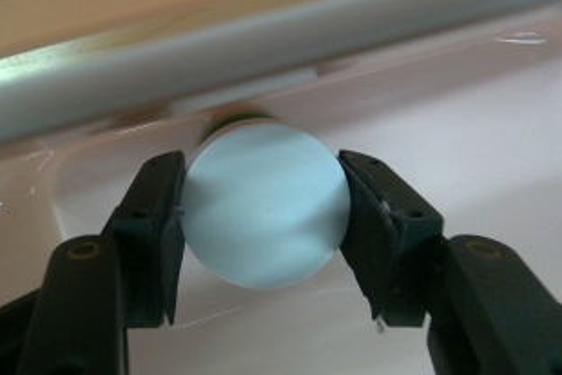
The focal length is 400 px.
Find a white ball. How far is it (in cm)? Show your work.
Location: (267, 198)
Opposite edges: (265, 120), (265, 287)
Apparent size = 287 - 120 = 167 px
Physical size ≈ 3.8 cm
Depth = focal length × physical size / apparent size = 400 × 3.8 / 167 = 9.1 cm
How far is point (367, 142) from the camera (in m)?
0.149
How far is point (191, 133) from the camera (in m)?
0.145
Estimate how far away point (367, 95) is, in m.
0.145
